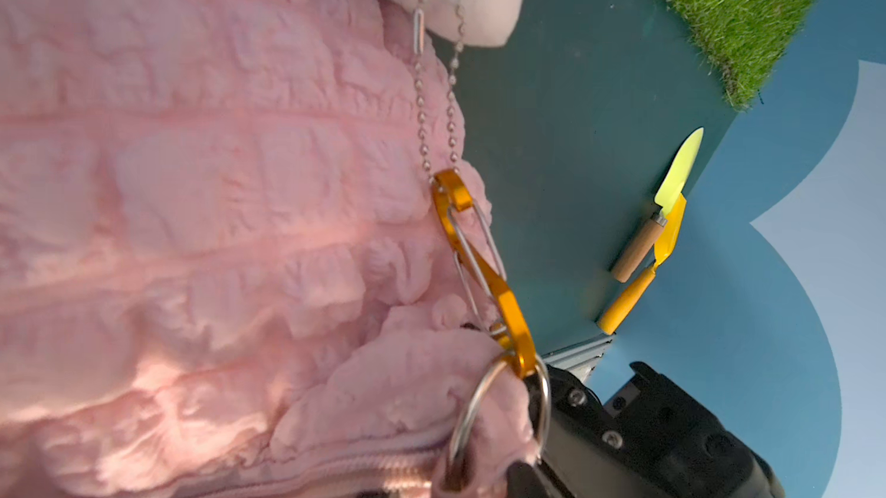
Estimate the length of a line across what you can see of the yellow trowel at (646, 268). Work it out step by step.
Actual span ≈ 19.4 cm
Edges: (605, 332), (685, 209)
Apparent span = √((685 − 605)² + (332 − 209)²) = 147 px
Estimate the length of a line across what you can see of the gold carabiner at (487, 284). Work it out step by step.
Actual span ≈ 6.1 cm
Edges: (444, 170), (523, 377)
Apparent span = √((523 − 444)² + (377 − 170)²) = 222 px
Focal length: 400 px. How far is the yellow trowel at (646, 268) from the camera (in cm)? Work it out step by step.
Depth = focal length × actual span / apparent span = 400 × 19.4 / 147 = 52.8 cm
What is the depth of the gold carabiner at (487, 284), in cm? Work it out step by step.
Depth = focal length × actual span / apparent span = 400 × 6.1 / 222 = 11.0 cm
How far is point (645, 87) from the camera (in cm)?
32.6
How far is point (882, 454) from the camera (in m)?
0.467
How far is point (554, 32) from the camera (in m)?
0.229
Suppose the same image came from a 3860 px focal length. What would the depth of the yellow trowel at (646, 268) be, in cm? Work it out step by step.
Depth = focal length × actual span / apparent span = 3860 × 19.4 / 147 = 509.4 cm
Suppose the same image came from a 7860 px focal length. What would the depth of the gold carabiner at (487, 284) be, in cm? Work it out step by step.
Depth = focal length × actual span / apparent span = 7860 × 6.1 / 222 = 216.0 cm
